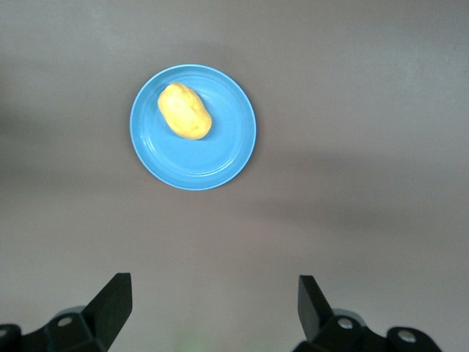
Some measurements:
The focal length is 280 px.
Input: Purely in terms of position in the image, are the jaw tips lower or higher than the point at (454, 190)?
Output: lower
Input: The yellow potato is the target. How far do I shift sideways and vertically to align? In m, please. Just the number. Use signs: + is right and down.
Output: (-0.066, -0.132)
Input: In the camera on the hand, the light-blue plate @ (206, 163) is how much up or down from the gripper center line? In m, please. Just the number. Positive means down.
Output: -0.046
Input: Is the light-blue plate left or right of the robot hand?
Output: left
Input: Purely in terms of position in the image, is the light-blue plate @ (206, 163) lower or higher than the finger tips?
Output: higher
